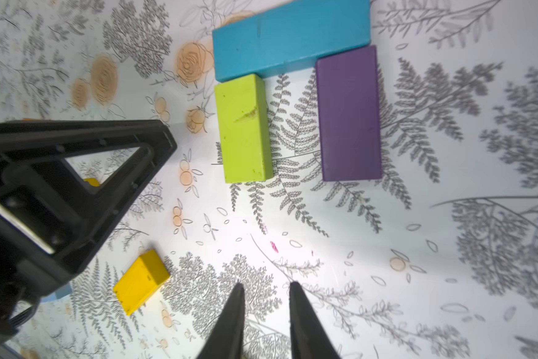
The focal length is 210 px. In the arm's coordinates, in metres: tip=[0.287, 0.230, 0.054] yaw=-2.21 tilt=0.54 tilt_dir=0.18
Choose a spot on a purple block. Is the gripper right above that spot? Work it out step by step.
Purple block: pixel (346, 71)
Where the gripper would land: (292, 252)
Error right in the image ~ 0.030 m
Error up in the image ~ 0.096 m
Image right, in the arm's axes = (cos(yaw), sin(yaw)) = (cos(-2.21), sin(-2.21)) = (-0.597, -0.803)
Image up, in the arm's axes = (-sin(yaw), cos(yaw)) = (0.803, -0.597)
Move = error right * image right + error up * image up = 0.030 * (-0.597, -0.803) + 0.096 * (0.803, -0.597) = (0.059, -0.081) m
Target = tip + move = (0.287, 0.230) + (0.059, -0.081) = (0.346, 0.149) m
Distance to move = sqrt(0.059**2 + (-0.081)**2) = 0.100 m
Lined up (within 0.02 m)? 0.100 >= 0.02, so no
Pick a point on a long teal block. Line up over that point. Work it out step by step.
Long teal block: pixel (278, 41)
Where the gripper would land: (292, 252)
Error right in the image ~ -0.005 m
Error up in the image ~ 0.115 m
Image right, in the arm's axes = (cos(yaw), sin(yaw)) = (cos(-2.21), sin(-2.21)) = (-0.597, -0.803)
Image up, in the arm's axes = (-sin(yaw), cos(yaw)) = (0.803, -0.597)
Move = error right * image right + error up * image up = -0.005 * (-0.597, -0.803) + 0.115 * (0.803, -0.597) = (0.095, -0.065) m
Target = tip + move = (0.287, 0.230) + (0.095, -0.065) = (0.382, 0.165) m
Distance to move = sqrt(0.095**2 + (-0.065)**2) = 0.115 m
Lined up already (within 0.02 m)? 0.115 >= 0.02, so no
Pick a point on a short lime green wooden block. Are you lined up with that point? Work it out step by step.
Short lime green wooden block: pixel (241, 105)
Where the gripper would land: (292, 252)
Error right in the image ~ -0.027 m
Error up in the image ~ 0.086 m
Image right, in the arm's axes = (cos(yaw), sin(yaw)) = (cos(-2.21), sin(-2.21)) = (-0.597, -0.803)
Image up, in the arm's axes = (-sin(yaw), cos(yaw)) = (0.803, -0.597)
Move = error right * image right + error up * image up = -0.027 * (-0.597, -0.803) + 0.086 * (0.803, -0.597) = (0.085, -0.030) m
Target = tip + move = (0.287, 0.230) + (0.085, -0.030) = (0.372, 0.200) m
Distance to move = sqrt(0.085**2 + (-0.030)**2) = 0.090 m
Lined up (within 0.02 m)? 0.090 >= 0.02, so no
